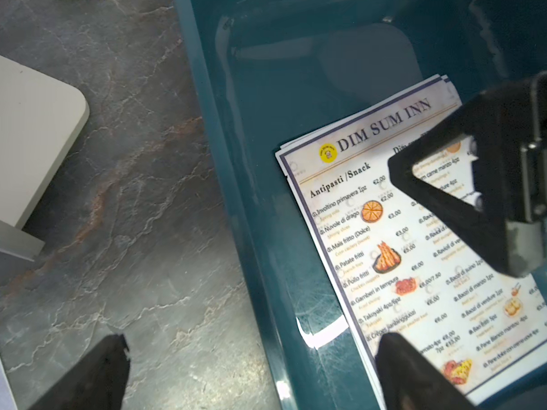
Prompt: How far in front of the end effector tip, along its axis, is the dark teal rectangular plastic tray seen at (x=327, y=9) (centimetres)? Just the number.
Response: 19.5

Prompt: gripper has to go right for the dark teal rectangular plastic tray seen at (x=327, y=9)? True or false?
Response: true

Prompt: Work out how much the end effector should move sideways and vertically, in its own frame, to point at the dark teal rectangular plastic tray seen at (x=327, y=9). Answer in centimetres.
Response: right: 6.2 and up: 9.3

